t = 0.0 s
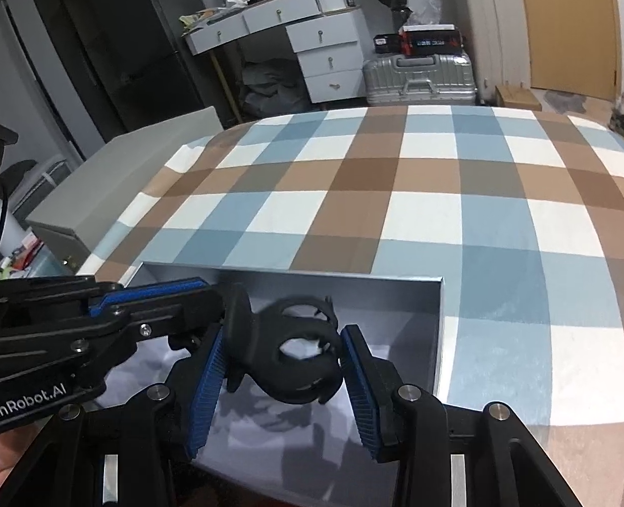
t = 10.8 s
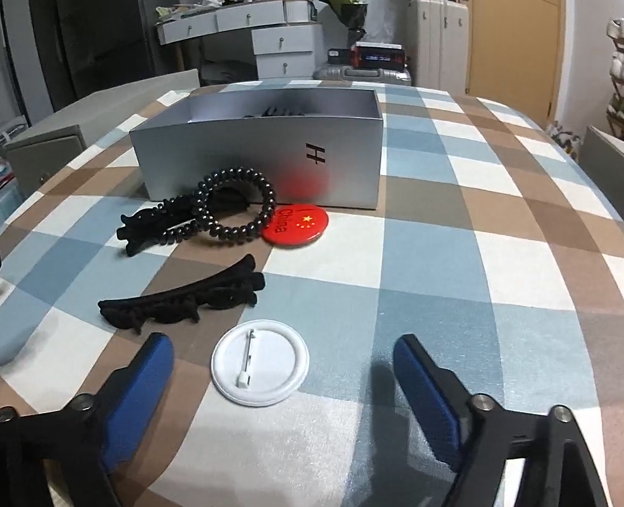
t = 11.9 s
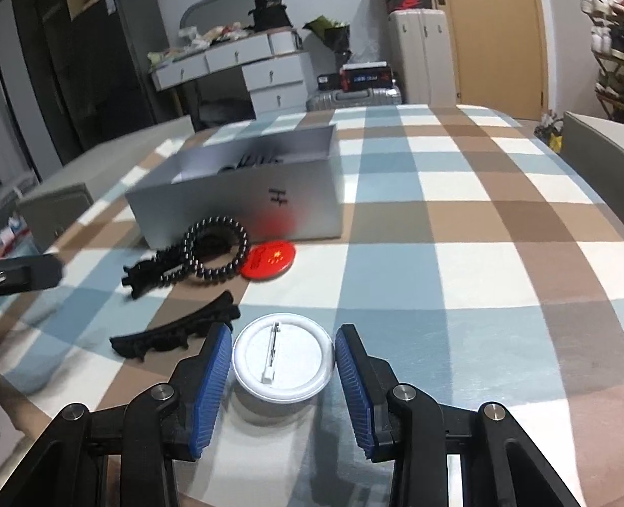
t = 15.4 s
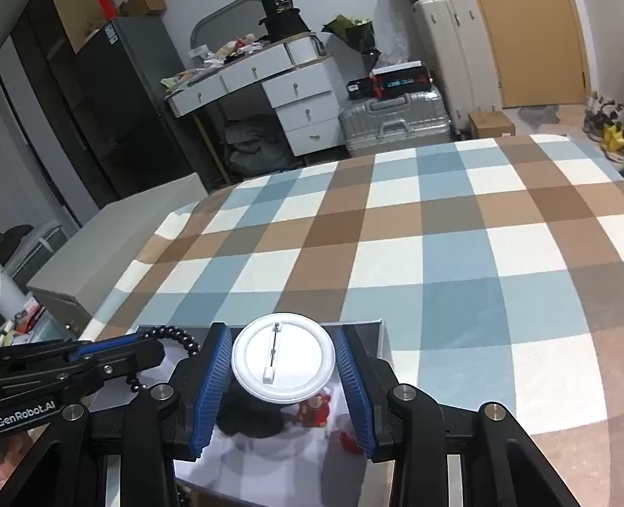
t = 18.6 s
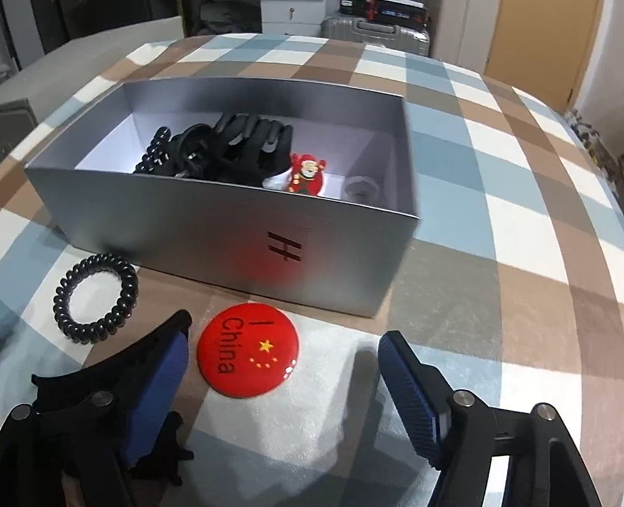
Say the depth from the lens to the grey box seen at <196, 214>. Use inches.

4 inches

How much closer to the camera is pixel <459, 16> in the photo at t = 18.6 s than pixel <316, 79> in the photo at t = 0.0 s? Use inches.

18 inches

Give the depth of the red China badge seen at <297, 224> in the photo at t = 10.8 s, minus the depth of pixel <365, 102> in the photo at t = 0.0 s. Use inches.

-51 inches

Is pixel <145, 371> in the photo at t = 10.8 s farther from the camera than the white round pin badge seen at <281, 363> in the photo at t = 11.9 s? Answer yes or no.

no

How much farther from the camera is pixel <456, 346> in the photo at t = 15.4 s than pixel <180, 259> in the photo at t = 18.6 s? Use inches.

2 inches

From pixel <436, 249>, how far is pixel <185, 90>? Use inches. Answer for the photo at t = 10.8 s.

25 inches

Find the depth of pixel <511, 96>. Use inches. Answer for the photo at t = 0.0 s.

38 inches

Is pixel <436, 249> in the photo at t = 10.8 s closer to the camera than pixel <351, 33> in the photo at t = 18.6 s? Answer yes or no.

yes

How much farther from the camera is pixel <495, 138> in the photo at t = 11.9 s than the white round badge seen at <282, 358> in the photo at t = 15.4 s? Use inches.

10 inches

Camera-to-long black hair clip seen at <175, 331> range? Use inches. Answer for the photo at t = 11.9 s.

7 inches

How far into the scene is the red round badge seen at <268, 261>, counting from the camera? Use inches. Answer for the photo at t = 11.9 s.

9 inches

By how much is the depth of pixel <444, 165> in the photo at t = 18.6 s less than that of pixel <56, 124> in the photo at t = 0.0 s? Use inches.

75 inches

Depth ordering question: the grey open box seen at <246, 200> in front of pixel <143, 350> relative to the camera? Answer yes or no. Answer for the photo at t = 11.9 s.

no

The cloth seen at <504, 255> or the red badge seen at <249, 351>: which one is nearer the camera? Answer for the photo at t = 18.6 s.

the red badge

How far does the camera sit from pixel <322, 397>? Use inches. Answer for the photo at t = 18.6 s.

5 inches

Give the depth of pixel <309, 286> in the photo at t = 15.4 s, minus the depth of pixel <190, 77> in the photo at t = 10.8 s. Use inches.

-12 inches

